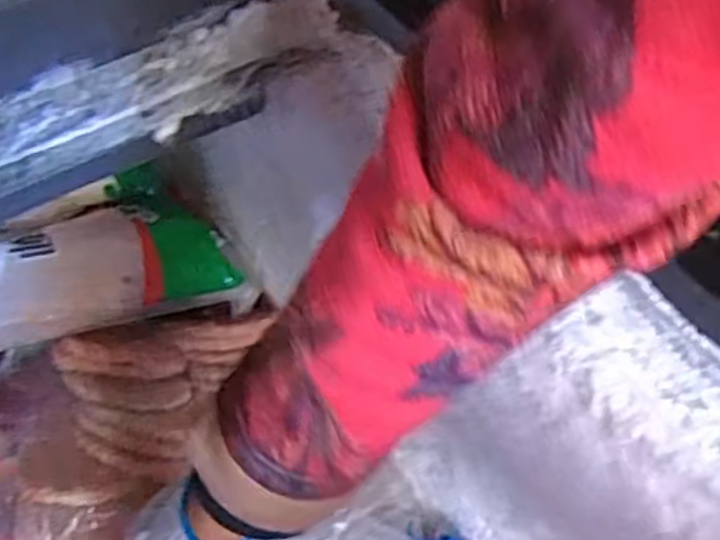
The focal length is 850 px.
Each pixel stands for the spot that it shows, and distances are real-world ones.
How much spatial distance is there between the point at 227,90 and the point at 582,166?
0.288 m

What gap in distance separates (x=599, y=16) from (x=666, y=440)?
0.213 meters

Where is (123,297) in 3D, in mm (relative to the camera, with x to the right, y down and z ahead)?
(-187, 22, 658)

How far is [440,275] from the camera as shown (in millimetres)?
300

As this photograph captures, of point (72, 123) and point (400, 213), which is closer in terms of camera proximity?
point (400, 213)

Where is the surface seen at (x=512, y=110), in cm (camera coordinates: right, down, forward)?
(4.3, -4.5, 24.7)

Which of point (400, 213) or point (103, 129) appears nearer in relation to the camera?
point (400, 213)

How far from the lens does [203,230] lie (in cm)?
70.0

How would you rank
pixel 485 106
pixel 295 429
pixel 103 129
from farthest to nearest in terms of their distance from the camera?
1. pixel 103 129
2. pixel 295 429
3. pixel 485 106

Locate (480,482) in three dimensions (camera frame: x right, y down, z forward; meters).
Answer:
(0.072, 0.128, 0.519)

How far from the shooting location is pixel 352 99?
19.10 inches

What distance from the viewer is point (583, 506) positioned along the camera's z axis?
0.419 metres

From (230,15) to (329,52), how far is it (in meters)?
0.062

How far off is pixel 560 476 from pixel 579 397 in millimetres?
58

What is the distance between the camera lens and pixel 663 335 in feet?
1.277

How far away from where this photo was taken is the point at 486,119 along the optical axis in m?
0.252

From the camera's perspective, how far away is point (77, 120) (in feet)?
1.518

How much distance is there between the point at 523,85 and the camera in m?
0.241

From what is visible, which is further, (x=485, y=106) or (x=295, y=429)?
(x=295, y=429)

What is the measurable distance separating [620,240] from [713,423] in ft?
0.410

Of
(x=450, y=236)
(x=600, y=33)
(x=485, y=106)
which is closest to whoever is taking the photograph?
(x=600, y=33)

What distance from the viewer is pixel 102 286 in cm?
64.9

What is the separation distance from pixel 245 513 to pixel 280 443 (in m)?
0.057
